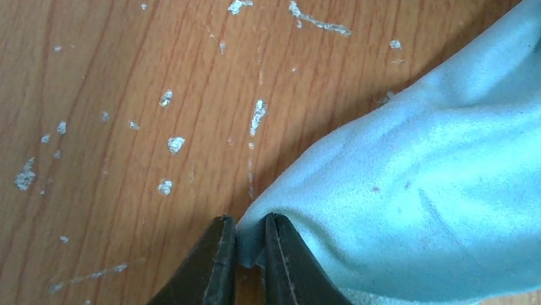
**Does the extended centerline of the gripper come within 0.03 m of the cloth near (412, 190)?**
no

